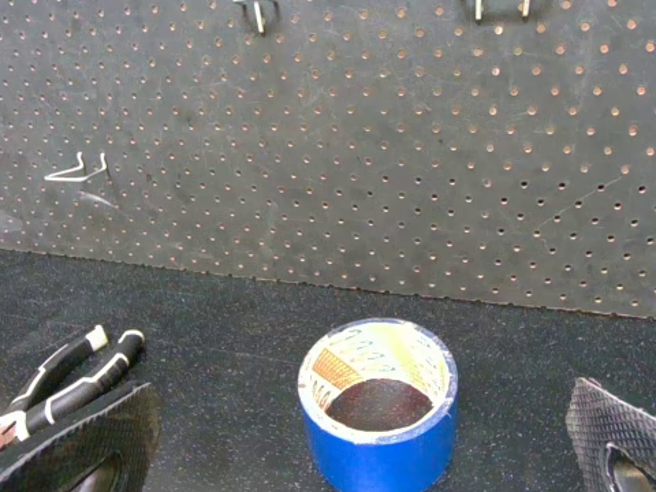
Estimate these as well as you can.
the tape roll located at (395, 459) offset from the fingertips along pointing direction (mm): 71
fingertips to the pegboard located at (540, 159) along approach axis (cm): 24.0
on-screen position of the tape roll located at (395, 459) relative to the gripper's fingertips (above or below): below
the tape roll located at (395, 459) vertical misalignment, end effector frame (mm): down: 121
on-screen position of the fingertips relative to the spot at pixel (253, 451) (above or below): above
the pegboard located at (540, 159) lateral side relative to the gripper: right
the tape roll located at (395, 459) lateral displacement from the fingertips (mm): right: 14
